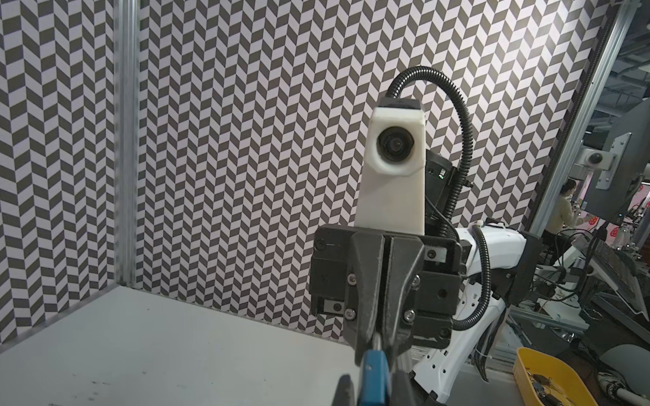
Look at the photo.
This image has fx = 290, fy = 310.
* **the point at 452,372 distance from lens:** 435 millimetres
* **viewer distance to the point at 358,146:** 697 millimetres
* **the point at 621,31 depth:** 529 millimetres
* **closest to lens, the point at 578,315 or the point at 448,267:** the point at 448,267
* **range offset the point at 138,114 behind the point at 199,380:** 198 millimetres
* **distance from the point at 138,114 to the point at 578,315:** 1671 millimetres
